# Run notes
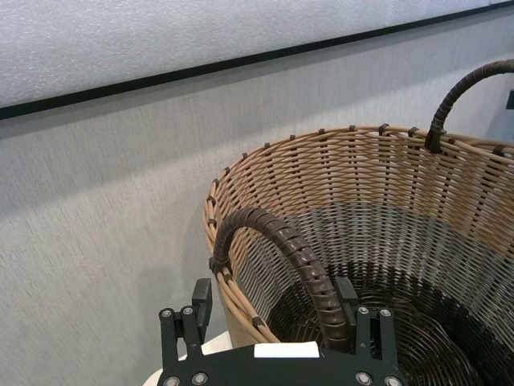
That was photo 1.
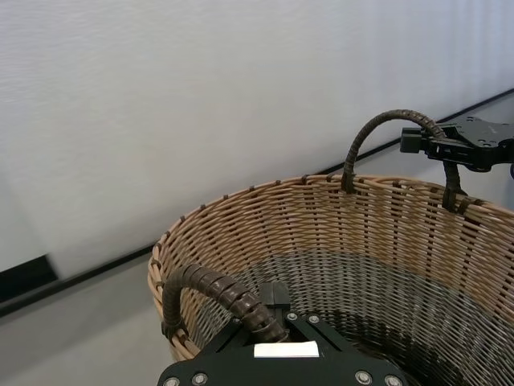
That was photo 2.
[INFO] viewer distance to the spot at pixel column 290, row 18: 59 cm.
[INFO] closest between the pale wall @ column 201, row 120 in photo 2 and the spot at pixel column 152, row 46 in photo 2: The spot at pixel column 152, row 46 in photo 2.
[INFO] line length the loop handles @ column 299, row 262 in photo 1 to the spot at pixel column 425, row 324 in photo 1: 42 cm.
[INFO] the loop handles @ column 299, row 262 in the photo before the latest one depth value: 14 cm.
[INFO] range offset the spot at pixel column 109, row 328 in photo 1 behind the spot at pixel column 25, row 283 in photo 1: 12 cm.
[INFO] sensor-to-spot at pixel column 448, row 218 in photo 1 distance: 39 cm.
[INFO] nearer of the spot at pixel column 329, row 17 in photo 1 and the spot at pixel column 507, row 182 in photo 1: The spot at pixel column 507, row 182 in photo 1.
